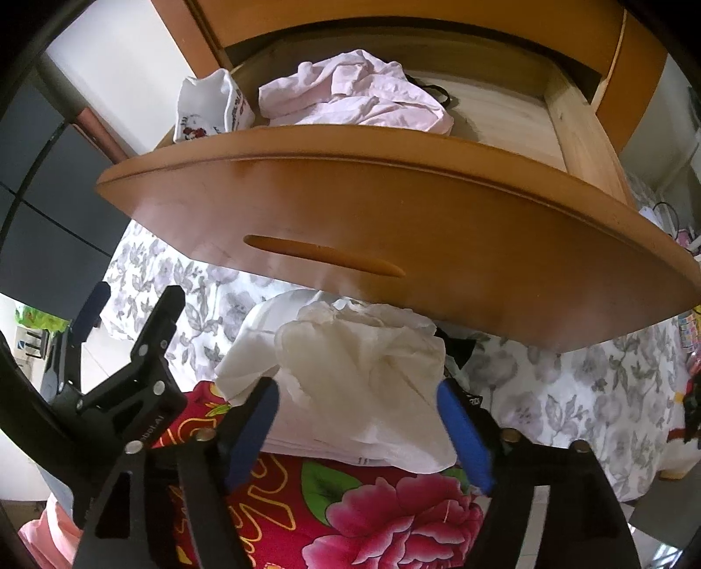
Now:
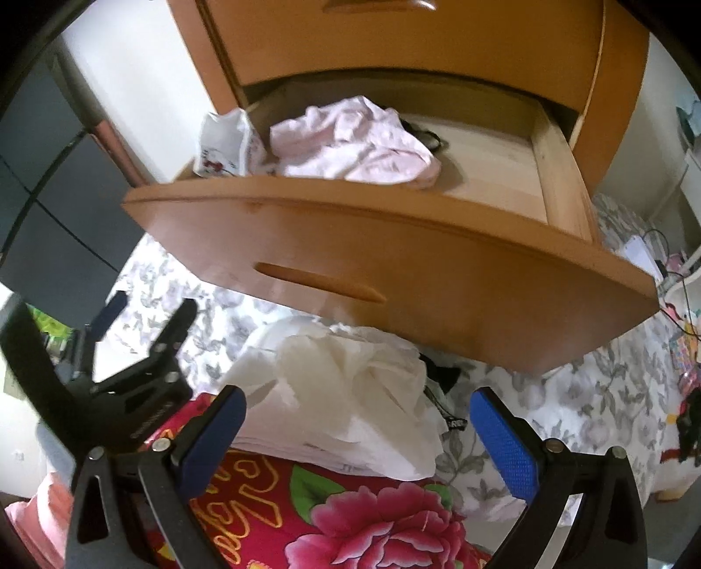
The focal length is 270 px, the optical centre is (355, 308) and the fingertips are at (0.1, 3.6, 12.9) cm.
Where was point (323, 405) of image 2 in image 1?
[333, 397]
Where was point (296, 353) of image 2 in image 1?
[299, 343]
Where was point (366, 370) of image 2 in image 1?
[382, 358]
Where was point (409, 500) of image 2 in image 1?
[429, 490]
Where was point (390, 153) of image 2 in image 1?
[396, 107]
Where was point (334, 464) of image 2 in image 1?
[349, 458]
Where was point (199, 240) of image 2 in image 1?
[186, 216]
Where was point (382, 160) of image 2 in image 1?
[388, 114]
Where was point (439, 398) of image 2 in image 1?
[455, 374]
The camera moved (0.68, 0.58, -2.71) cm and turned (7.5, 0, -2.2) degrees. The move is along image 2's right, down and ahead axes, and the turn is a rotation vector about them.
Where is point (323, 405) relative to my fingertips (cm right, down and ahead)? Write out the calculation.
In image 1: (333, 397)
Lens distortion: small
With the camera's turn undone = (333, 397) rotated by (-7.5, 0, 2.2) degrees = (328, 437)
Disparity in y = 437 - 405 = 32 px
Pixels from centre = 437 - 308 = 129 px
Depth = (focal length * move down - pixels from centre * move ahead) / disparity = (270 * 0.58 - 129 * (-2.71)) / 32 = (156.6 - (-349.59)) / 32 = 506.19 / 32 = 15.8 cm
Right of the camera ~ -2.0 cm
Down from the camera ~ 6.0 cm
From the fingertips = (right, down, depth) - fingertips = (-2.0, 6.0, 15.8) - (0.1, 3.6, 12.9) = (-2.1, 2.4, 2.9) cm
Between the fingers? no
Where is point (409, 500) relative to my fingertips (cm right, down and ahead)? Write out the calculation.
In image 1: (429, 490)
Lens distortion: significant, but it mostly cancels in the depth
With the camera's turn undone = (429, 490) rotated by (-7.5, 0, 2.2) degrees = (428, 550)
Disparity in y = 550 - 500 = 50 px
Pixels from centre = 550 - 308 = 242 px
Depth = (focal length * move down - pixels from centre * move ahead) / disparity = (270 * 0.58 - 242 * (-2.71)) / 50 = (156.6 - (-655.82)) / 50 = 812.42 / 50 = 16.2 cm
Right of the camera ~ 4.1 cm
Down from the camera ~ 14.5 cm
From the fingertips = (right, down, depth) - fingertips = (4.1, 14.5, 16.2) - (0.1, 3.6, 12.9) = (4.0, 10.9, 3.3) cm
Between the fingers? no
